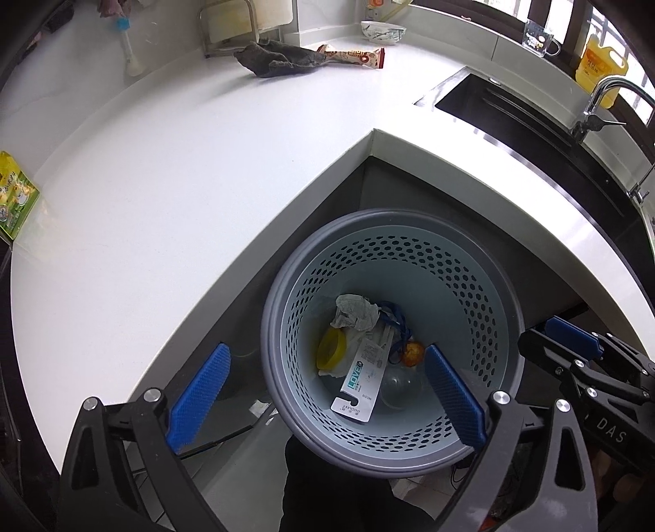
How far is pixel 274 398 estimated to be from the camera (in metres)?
0.180

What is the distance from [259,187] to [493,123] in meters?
0.625

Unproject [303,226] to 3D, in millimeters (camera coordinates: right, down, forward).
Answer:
(-22, -44, 226)

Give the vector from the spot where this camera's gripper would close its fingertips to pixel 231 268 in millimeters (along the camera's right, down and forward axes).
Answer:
(-63, -39, 25)

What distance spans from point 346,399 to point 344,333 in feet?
0.375

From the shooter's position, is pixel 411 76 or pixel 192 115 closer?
pixel 192 115

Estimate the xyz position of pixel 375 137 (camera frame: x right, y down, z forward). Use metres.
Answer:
(0.049, -0.141, 0.227)

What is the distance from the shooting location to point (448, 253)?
272mm

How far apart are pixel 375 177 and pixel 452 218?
0.111 m

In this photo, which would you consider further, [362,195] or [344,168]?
[362,195]

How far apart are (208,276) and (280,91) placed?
269 mm

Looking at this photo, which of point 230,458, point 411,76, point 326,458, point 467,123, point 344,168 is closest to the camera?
point 326,458

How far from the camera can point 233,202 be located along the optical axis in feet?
0.571

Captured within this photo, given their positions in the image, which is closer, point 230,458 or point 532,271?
point 532,271

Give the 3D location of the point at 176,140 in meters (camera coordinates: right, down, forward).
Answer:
(-0.175, -0.156, 0.221)

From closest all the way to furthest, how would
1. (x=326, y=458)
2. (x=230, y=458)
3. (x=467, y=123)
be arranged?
(x=326, y=458) < (x=467, y=123) < (x=230, y=458)

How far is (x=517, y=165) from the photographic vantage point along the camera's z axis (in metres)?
0.208

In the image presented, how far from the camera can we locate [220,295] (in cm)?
16.0

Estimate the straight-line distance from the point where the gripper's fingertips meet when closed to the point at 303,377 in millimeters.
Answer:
173

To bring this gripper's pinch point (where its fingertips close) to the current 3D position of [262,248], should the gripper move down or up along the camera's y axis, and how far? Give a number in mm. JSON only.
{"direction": "up", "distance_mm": 54}

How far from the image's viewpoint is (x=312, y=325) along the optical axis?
13.55 inches

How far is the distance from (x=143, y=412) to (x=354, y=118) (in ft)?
0.932

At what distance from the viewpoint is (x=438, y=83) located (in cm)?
30.3

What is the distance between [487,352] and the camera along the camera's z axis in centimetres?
24.4

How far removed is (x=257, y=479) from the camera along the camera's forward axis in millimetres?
687

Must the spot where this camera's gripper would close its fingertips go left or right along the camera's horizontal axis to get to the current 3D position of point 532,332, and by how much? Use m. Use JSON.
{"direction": "right", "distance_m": 0.127}

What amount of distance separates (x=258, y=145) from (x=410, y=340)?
15.49 inches
